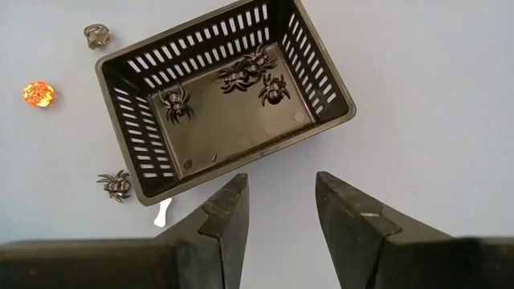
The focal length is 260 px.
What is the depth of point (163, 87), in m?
0.233
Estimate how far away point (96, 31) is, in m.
0.241
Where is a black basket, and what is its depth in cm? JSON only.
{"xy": [226, 104], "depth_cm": 23.2}
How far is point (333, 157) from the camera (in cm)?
22.2
